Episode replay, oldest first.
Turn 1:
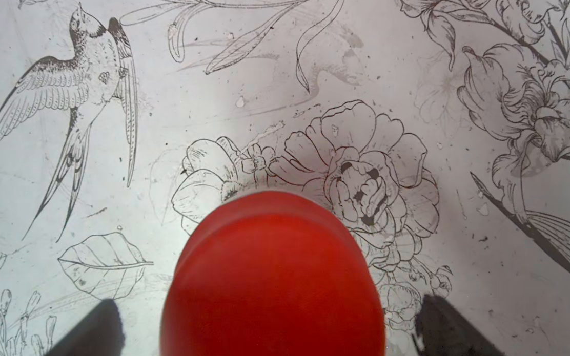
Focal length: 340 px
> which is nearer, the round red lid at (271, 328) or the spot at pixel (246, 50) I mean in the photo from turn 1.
round red lid at (271, 328)
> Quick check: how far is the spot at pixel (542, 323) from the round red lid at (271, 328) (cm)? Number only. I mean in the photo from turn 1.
22.7
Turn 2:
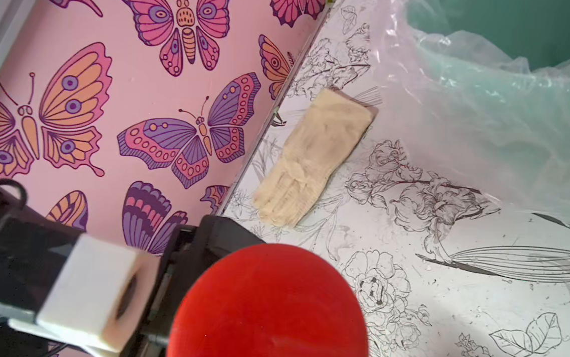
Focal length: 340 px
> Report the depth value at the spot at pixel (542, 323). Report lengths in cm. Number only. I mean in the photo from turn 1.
24.5
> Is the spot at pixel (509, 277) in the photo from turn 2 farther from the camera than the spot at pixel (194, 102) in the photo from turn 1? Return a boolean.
True
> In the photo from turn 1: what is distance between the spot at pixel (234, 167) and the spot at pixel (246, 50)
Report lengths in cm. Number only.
7.6
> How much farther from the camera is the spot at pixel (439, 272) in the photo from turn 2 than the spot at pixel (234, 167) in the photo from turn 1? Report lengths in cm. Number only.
15.5
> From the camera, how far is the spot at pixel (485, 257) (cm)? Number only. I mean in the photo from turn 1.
24.2
